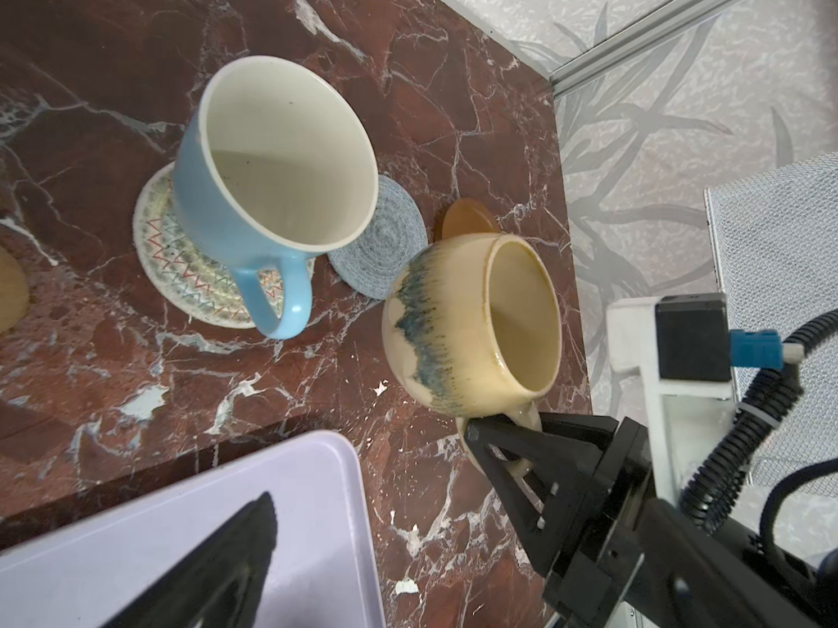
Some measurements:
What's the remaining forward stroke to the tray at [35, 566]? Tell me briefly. Estimated 5 cm.
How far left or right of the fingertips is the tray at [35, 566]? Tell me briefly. Approximately 19 cm to the left.
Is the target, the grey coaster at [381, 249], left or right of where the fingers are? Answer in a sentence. It's left for the grey coaster at [381, 249].
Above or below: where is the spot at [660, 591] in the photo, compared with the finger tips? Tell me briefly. In the photo, the spot at [660, 591] is below the finger tips.
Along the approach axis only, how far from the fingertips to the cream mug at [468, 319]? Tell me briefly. 10 cm in the pointing direction.
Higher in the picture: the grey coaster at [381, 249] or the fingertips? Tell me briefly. In the picture, the grey coaster at [381, 249] appears higher than the fingertips.
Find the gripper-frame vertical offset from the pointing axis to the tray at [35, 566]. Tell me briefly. Target offset 9 cm down.
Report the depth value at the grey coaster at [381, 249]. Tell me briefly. About 33 cm from the camera.
